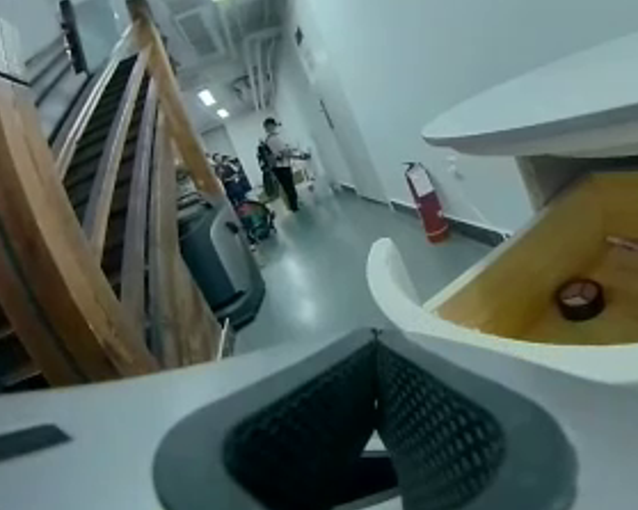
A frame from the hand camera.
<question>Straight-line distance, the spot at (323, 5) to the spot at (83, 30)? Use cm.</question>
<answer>~409.6 centimetres</answer>
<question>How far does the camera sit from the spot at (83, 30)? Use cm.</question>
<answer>382.7 centimetres, roughly.</answer>
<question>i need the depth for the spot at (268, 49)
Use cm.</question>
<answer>Its depth is about 359.6 centimetres.</answer>
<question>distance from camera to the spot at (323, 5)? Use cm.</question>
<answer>190.0 centimetres.</answer>
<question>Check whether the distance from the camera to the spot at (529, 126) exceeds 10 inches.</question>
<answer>no</answer>
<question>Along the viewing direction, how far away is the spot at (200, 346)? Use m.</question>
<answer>Around 1.410 metres.</answer>
